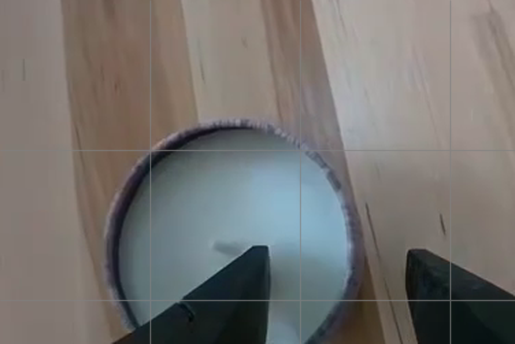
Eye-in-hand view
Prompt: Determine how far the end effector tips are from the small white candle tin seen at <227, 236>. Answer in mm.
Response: around 30 mm

